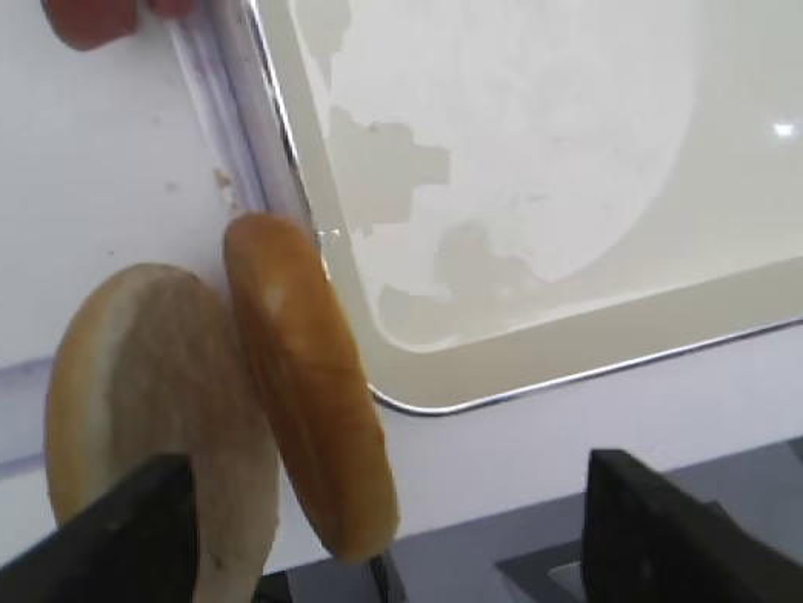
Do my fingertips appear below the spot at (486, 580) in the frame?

no

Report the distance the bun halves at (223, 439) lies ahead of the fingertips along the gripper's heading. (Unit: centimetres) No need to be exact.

~7 cm

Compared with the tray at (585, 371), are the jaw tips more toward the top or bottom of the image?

bottom

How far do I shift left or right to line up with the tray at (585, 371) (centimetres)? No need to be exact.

right 6 cm

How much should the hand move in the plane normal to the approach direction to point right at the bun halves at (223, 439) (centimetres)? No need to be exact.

left 4 cm, then down 3 cm

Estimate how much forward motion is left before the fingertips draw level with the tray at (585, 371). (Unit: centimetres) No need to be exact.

~10 cm

